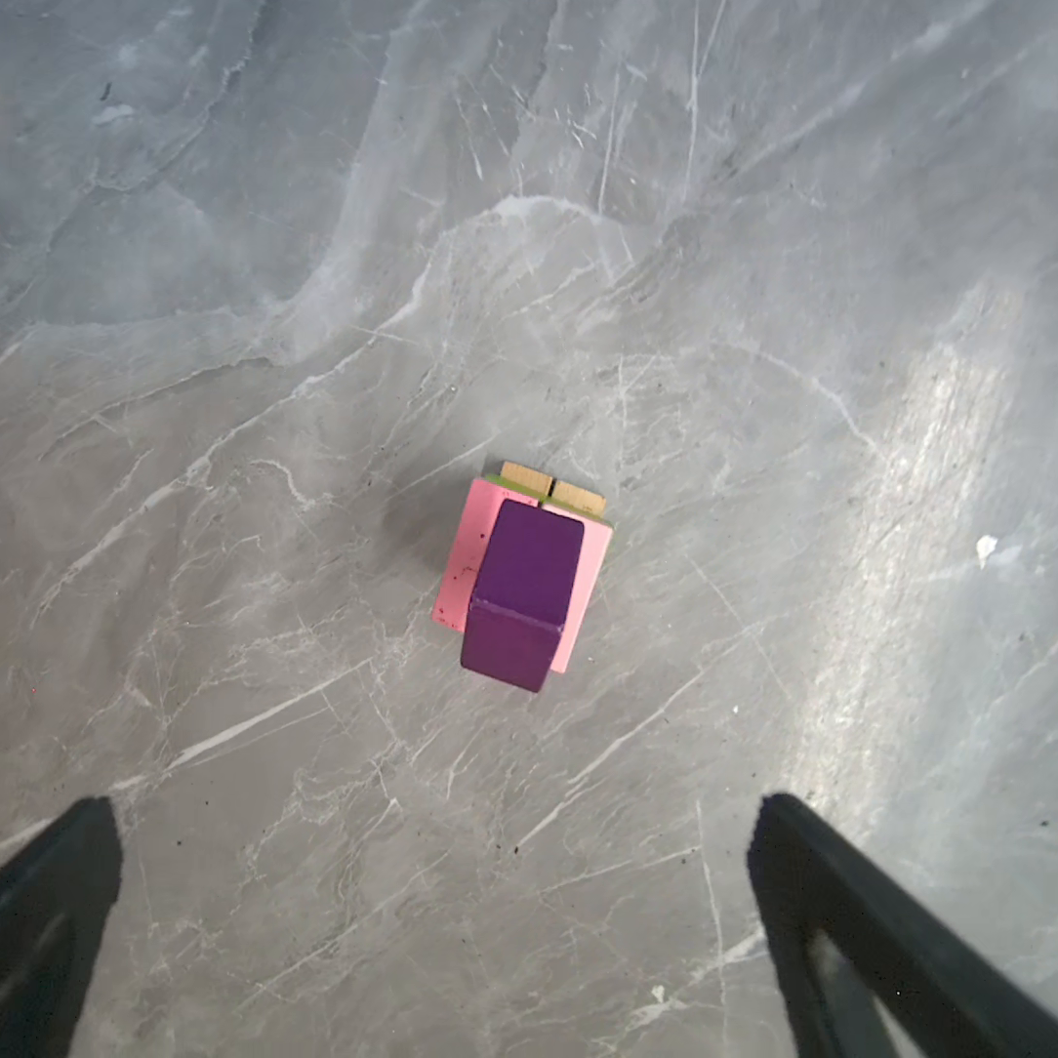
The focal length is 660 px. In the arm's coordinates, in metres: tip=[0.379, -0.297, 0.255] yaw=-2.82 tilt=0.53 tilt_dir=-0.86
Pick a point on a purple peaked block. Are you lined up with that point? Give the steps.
Purple peaked block: at (521, 586)
Spot straight below the gripper: (507, 643)
Error right in the picture ≈ 0.004 m
Error up in the picture ≈ 0.016 m
Picture right, in the arm's axes = (cos(yaw), sin(yaw)) = (cos(-2.82), sin(-2.82)) = (-0.949, -0.316)
Picture up, in the arm's axes = (-sin(yaw), cos(yaw)) = (0.316, -0.949)
Move = error right · picture right + error up · picture up = 0.004 · (-0.949, -0.316) + 0.016 · (0.316, -0.949) = (0.001, -0.016) m
Goal = tip + move = (0.379, -0.297) + (0.001, -0.016) = (0.380, -0.313) m
Distance to move = √(0.001² + (-0.016)²) = 0.016 m
Lined up (within 0.02 m)? 0.016 < 0.02, so yes
